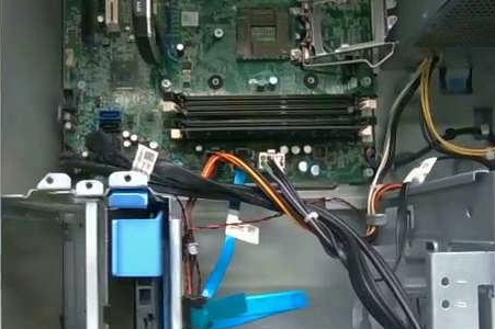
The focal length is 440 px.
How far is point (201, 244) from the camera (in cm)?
35.0
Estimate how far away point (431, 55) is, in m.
0.324
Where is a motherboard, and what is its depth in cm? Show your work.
Pixel: (200, 55)
Endpoints: (65, 66), (373, 72)
Span in the image = √((373 − 65)² + (72 − 66)²) = 308 px
Physical span ≈ 24.0 cm
Depth = focal length × physical span / span in the image = 440 × 24.0 / 308 = 34.3 cm
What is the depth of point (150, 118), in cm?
33.7
